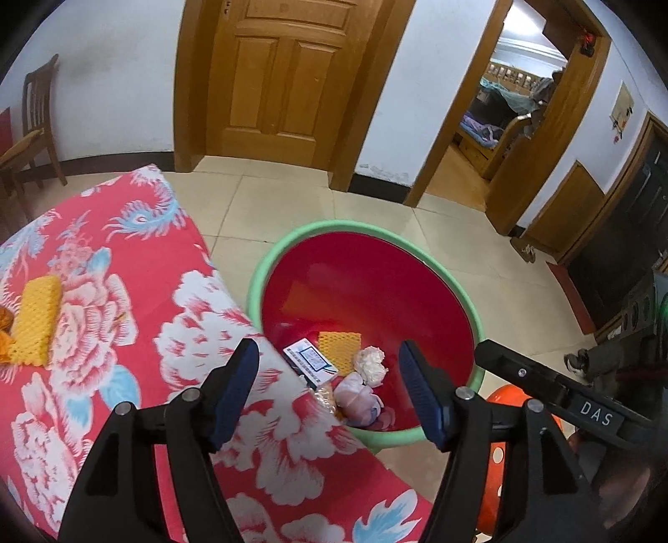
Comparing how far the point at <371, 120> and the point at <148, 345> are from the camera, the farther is the point at <371, 120>.
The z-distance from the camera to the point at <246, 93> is 1.058 metres.
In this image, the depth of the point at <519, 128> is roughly 1.904 metres.
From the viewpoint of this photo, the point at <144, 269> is 0.177 metres away.
